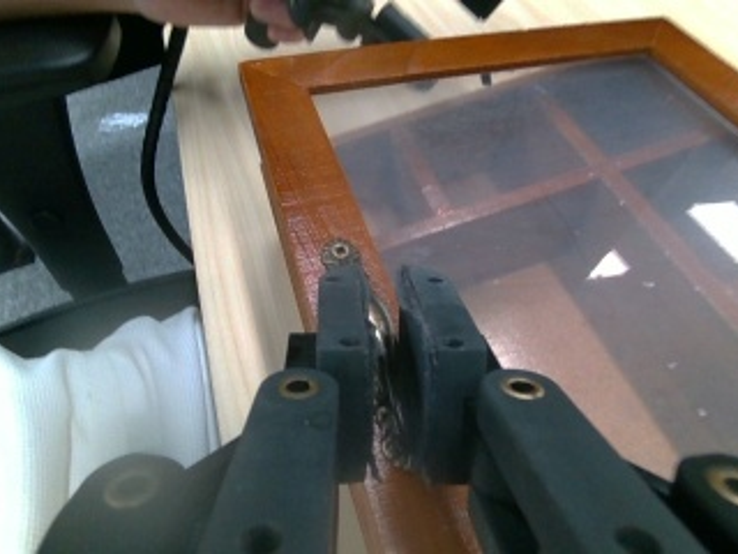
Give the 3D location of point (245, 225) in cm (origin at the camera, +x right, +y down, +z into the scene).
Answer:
(-7.0, -2.9, 27.9)

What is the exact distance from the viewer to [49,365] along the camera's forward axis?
0.303 meters

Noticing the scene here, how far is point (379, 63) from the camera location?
0.216m

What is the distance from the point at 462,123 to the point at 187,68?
26.7 cm

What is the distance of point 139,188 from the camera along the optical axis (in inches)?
51.91

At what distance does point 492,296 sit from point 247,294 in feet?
0.443

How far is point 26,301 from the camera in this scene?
3.781ft

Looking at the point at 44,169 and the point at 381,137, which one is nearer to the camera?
the point at 381,137

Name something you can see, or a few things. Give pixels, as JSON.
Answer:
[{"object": "glass lid", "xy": [586, 231]}, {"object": "small metal knob", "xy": [379, 331]}]

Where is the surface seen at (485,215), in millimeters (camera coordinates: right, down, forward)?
(41, -22, 180)

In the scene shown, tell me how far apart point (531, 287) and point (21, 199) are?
0.391 metres

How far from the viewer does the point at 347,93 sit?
0.209 metres

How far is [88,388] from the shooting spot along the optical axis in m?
0.303

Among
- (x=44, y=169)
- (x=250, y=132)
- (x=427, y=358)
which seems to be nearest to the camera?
(x=427, y=358)

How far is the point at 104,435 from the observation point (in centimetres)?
28.5

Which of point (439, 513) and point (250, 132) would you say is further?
point (250, 132)

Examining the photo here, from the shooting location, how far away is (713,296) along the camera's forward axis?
6.38 inches
